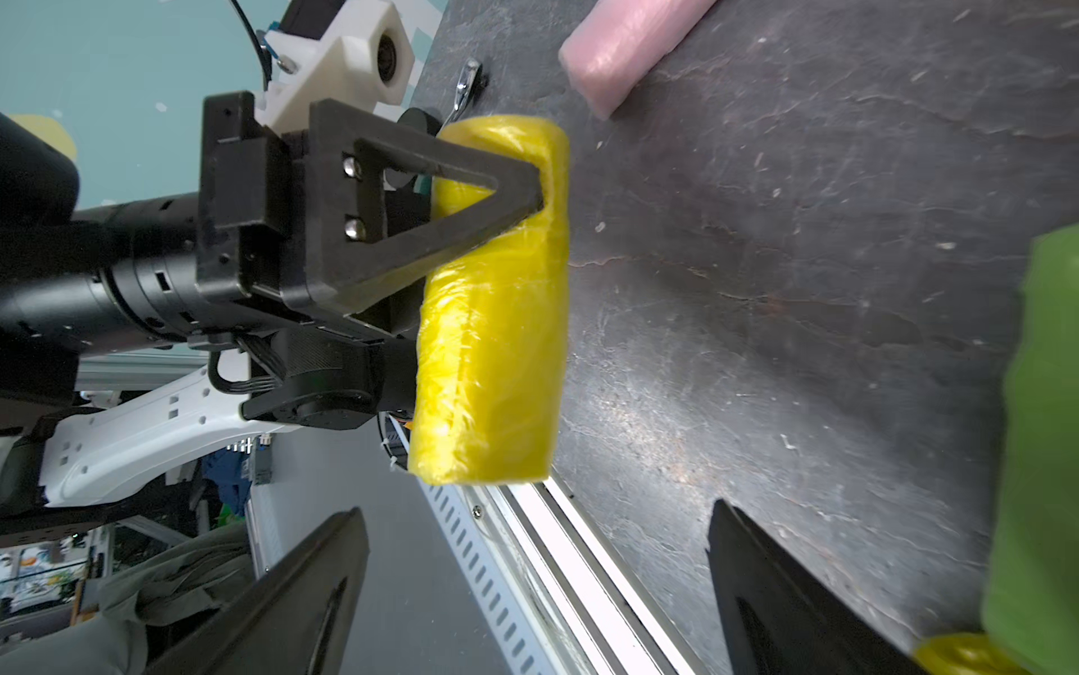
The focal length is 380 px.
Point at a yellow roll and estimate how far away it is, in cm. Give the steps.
Pixel: (496, 298)
Endpoints: (425, 296), (568, 307)
Size in pixels = sqrt((568 - 425)^2 + (307 - 296)^2) = 143 px
Real size: about 5.3 cm
Depth = focal length * real size / size in pixels = 380 * 5.3 / 143 = 14.1 cm
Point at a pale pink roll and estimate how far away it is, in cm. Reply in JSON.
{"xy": [627, 31], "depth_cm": 22.8}
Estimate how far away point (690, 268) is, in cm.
23.1
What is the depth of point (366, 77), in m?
0.170
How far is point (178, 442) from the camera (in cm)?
28.3
